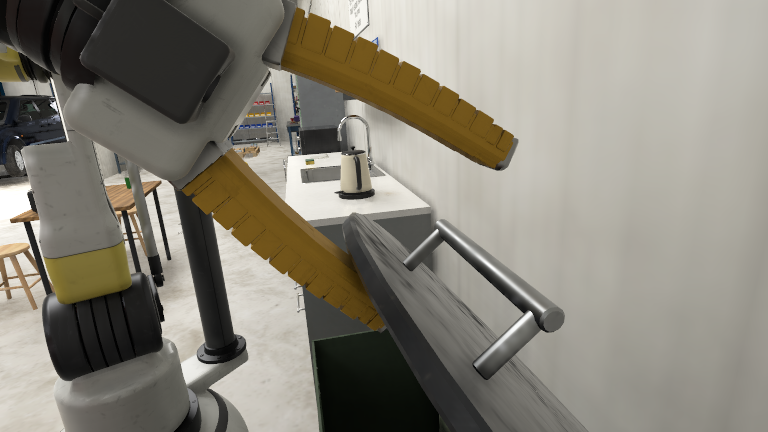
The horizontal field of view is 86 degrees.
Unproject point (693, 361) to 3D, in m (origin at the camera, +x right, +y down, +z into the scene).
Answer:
(0.465, 0.219, 0.623)

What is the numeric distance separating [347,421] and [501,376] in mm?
1411

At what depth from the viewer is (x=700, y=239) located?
58.9 cm

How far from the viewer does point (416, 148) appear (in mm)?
1936

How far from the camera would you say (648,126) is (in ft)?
2.146

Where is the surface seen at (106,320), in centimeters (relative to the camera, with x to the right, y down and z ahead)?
(-35.2, 13.3, 52.6)

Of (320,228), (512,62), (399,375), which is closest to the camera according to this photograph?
(512,62)

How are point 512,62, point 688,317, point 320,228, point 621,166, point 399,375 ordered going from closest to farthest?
point 688,317, point 621,166, point 512,62, point 399,375, point 320,228

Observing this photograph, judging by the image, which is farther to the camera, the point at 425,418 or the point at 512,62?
the point at 425,418

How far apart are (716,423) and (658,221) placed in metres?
0.300

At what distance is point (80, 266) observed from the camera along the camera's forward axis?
1.689ft

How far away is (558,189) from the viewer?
90.2 centimetres

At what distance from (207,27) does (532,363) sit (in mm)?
1148

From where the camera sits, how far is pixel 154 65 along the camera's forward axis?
13.4cm

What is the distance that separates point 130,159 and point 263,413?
2.046 m

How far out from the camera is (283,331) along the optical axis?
259.2cm

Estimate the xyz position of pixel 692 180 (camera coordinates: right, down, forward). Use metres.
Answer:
(0.440, -0.051, 0.591)

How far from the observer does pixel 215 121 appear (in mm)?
165

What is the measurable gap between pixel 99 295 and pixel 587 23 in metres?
0.898

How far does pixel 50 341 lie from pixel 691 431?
35.63 inches

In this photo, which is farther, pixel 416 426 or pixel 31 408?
pixel 31 408

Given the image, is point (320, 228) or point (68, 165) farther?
point (320, 228)

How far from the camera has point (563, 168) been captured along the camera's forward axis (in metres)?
0.877
